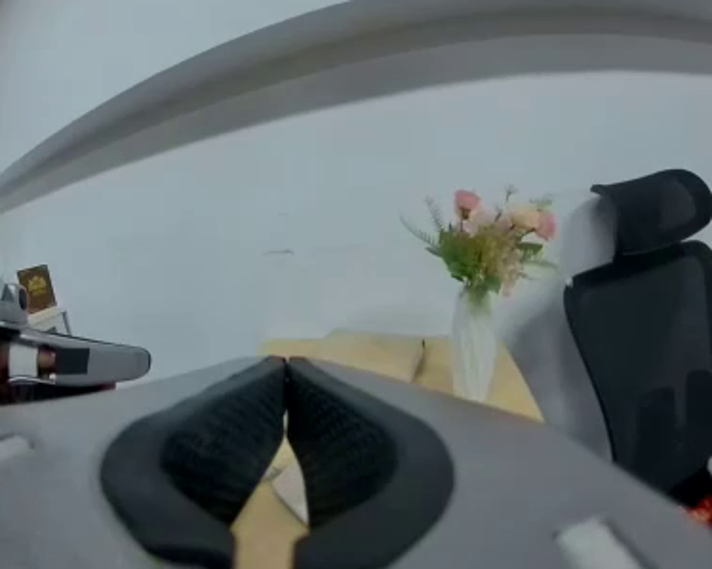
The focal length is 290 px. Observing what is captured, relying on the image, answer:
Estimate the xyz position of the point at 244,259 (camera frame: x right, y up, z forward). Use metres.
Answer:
(-0.307, 0.062, 0.759)

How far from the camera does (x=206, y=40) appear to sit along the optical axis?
1.398 feet

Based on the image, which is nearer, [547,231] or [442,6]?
[547,231]

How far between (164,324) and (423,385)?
2.770 feet

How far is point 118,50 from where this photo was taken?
0.439 metres

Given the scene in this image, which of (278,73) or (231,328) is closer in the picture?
(278,73)

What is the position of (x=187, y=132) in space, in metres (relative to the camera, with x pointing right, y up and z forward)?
(-0.481, 0.432, 0.654)

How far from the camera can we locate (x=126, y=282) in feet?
2.816

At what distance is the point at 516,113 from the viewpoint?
1.862 feet

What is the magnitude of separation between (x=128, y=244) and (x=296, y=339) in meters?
0.681

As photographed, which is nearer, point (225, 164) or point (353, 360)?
point (353, 360)

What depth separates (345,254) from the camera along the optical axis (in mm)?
719

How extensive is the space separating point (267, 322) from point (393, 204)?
1.564 feet

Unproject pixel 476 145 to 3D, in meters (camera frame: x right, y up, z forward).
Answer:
(0.288, 0.299, 0.602)

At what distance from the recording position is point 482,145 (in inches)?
23.66

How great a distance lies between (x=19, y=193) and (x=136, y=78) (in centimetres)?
130.7

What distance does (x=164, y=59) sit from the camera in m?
0.445

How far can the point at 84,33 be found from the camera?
419 mm

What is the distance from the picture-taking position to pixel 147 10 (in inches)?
15.65

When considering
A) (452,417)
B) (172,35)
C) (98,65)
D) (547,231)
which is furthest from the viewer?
(98,65)

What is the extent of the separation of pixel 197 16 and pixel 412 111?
1.860ft

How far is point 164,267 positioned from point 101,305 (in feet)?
1.529

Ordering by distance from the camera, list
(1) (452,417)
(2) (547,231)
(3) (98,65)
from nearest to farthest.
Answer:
(1) (452,417)
(2) (547,231)
(3) (98,65)
